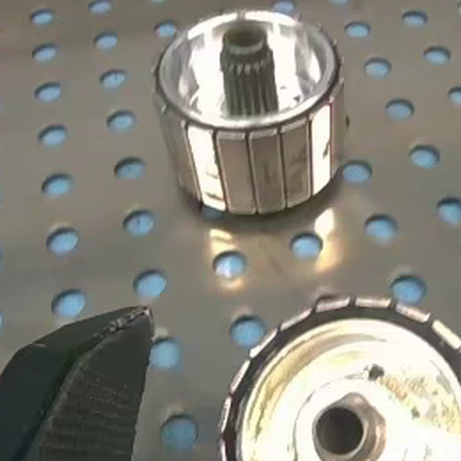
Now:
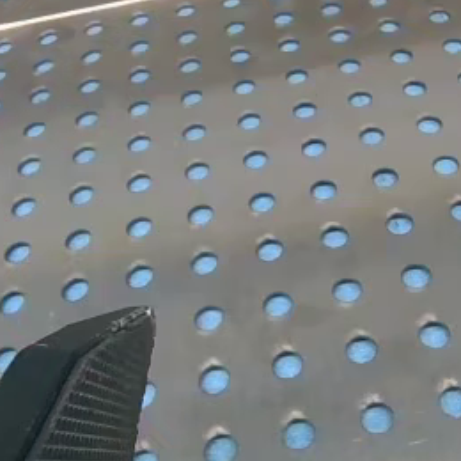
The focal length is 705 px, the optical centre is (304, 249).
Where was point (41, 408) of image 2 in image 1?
on the gripper
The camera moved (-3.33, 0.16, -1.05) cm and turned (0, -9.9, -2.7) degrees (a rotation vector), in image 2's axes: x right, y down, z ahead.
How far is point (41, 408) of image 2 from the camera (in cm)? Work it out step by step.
Match in image 1: it moves with the camera, so can't triangulate
Estimated depth: about 6.8 cm
